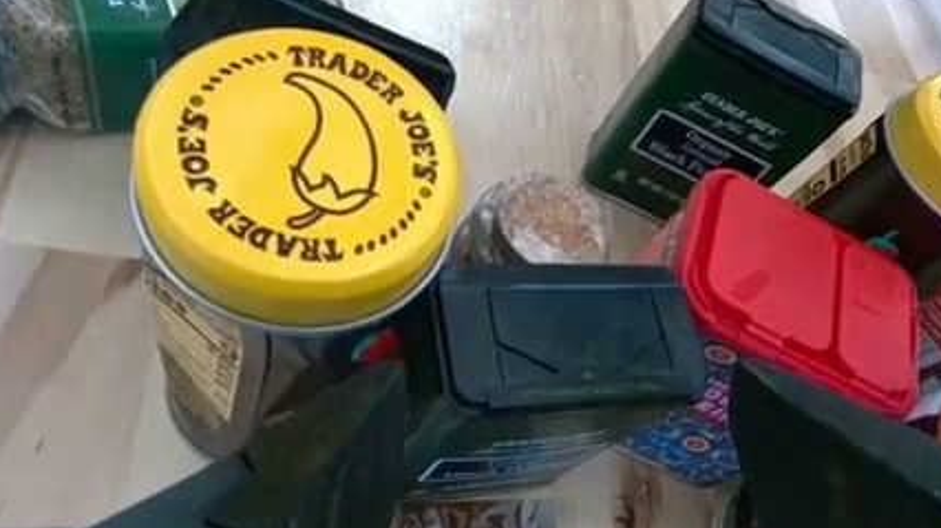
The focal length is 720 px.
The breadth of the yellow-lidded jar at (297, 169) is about 45 millimeters.
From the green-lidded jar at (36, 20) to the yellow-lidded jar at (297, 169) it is 123 millimeters.
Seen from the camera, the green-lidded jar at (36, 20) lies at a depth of 178 millimeters.
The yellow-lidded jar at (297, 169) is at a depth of 106 millimeters.
